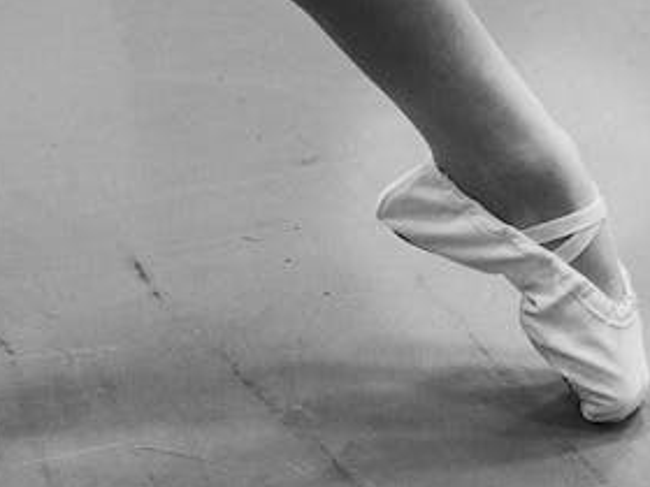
Distance of the pointe shoe @ 539,281 from the lens (metres)? Number only. Answer: 1.48
